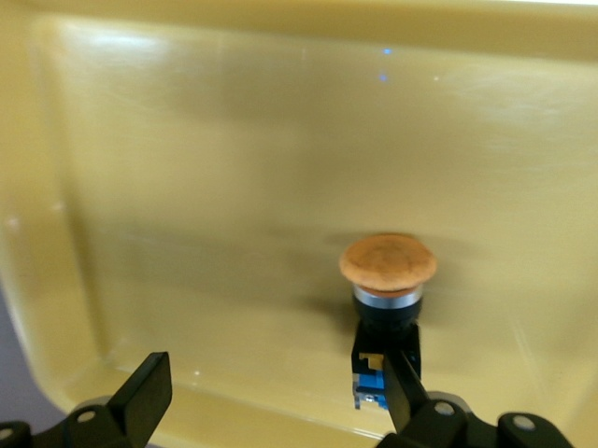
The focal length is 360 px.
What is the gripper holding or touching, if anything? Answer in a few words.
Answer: Holding nothing; possible contact is unclear
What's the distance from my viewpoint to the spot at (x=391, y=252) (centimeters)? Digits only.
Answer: 15
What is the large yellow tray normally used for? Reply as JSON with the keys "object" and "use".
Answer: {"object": "yellow tray", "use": "holding or carrying items"}
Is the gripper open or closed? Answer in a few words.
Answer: Open, fingers wide apart
